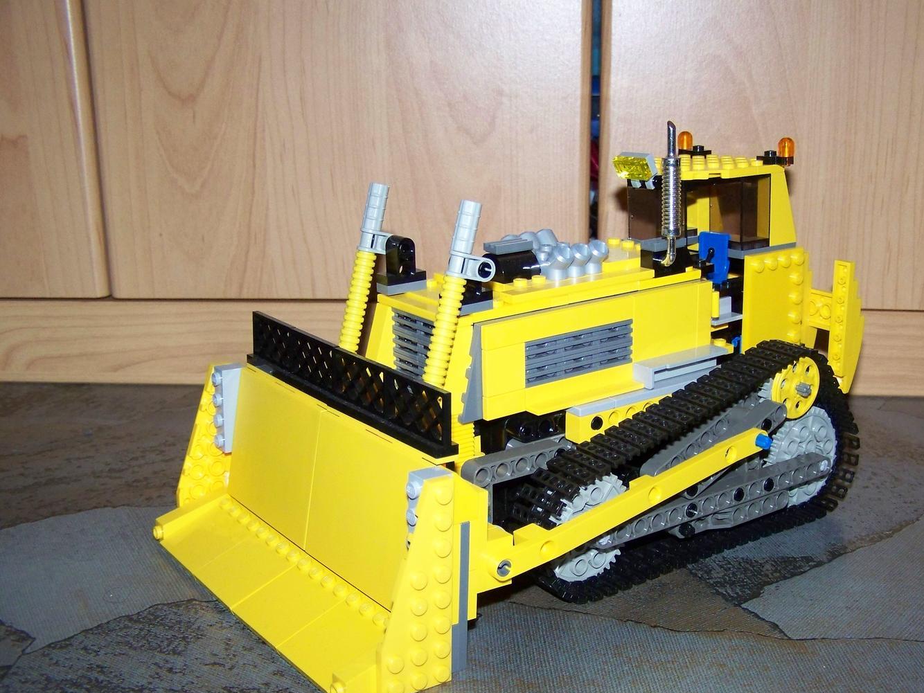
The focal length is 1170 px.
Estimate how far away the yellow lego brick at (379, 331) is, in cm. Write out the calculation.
Opposite edges: (388, 305), (376, 362)
Physical size ≈ 2.1 cm
Size in pixels = √((388 − 376)² + (362 − 305)²) = 58 px
Depth = focal length × physical size ÷ size in pixels = 1170 × 2.1 ÷ 58 = 42.4 cm
